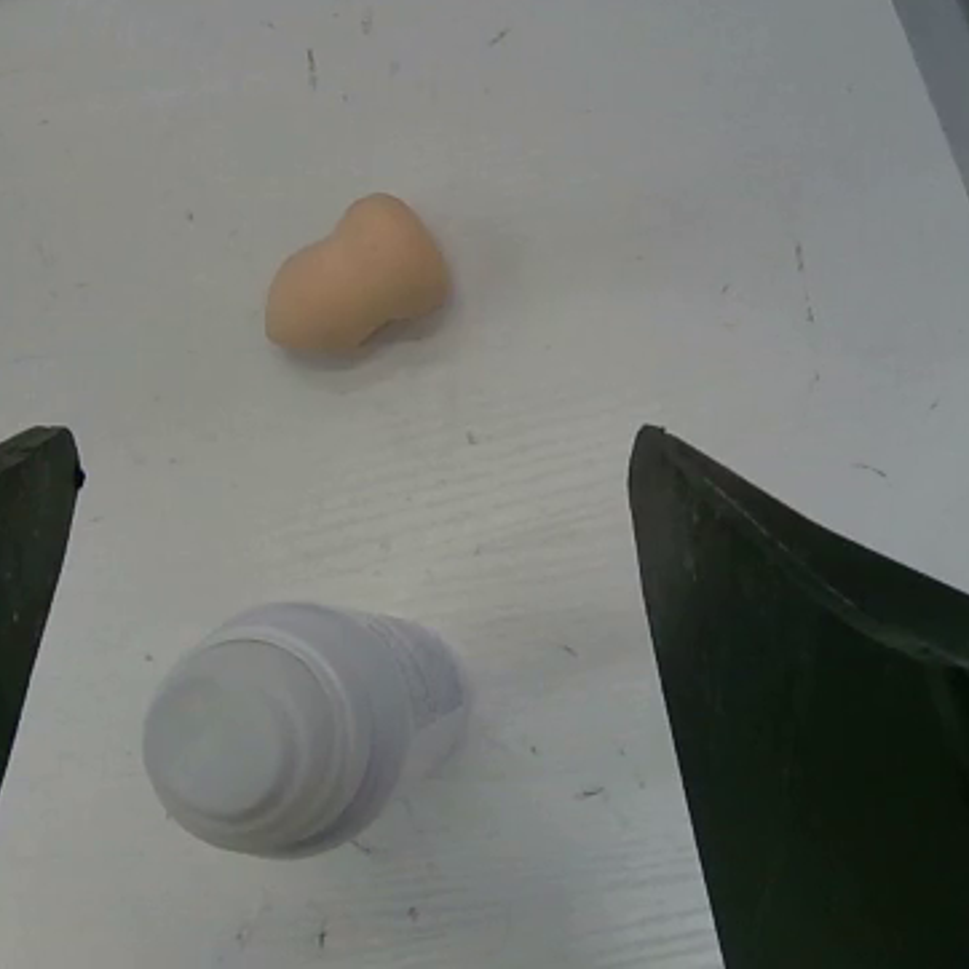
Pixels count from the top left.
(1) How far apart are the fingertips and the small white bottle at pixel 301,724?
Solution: about 0.039 metres
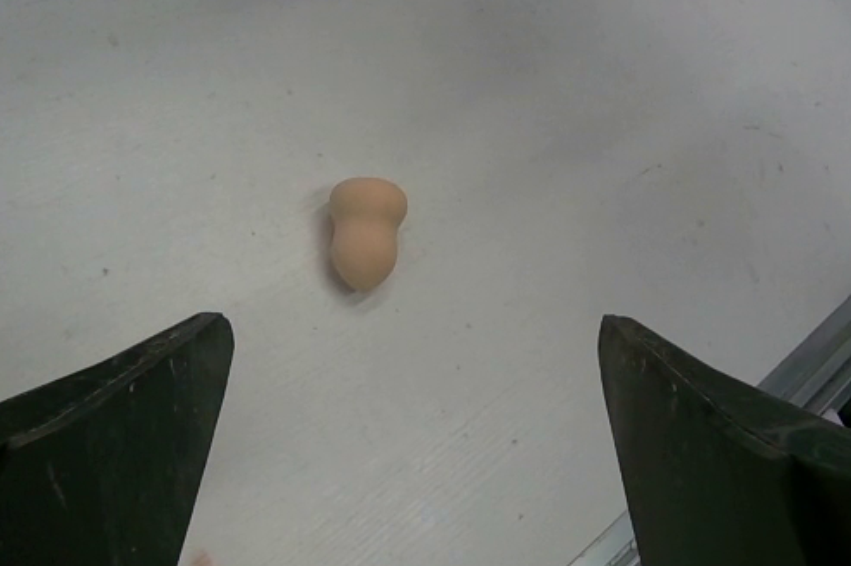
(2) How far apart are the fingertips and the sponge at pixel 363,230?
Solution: about 0.181 metres
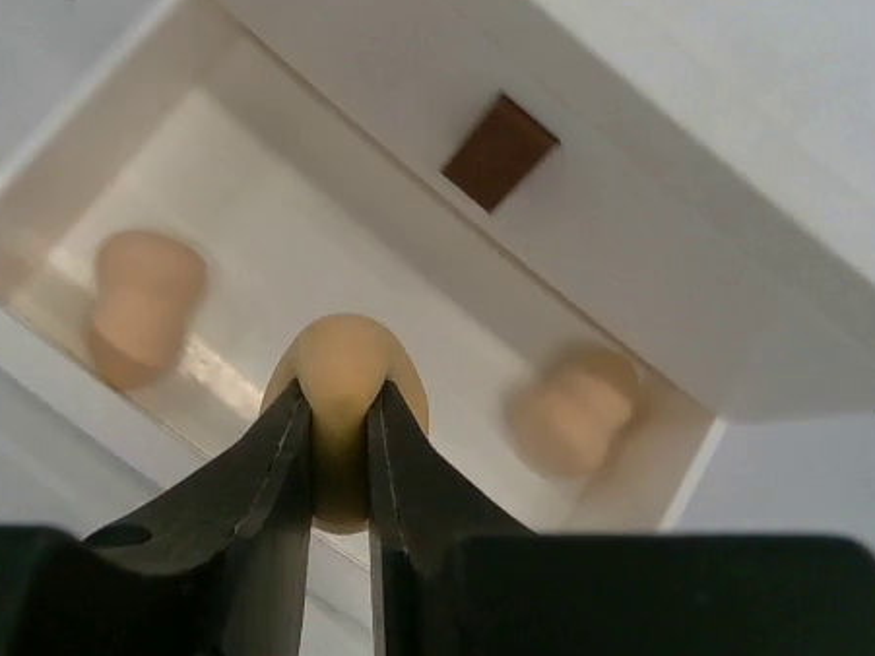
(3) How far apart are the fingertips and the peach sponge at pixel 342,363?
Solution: about 0.018 metres
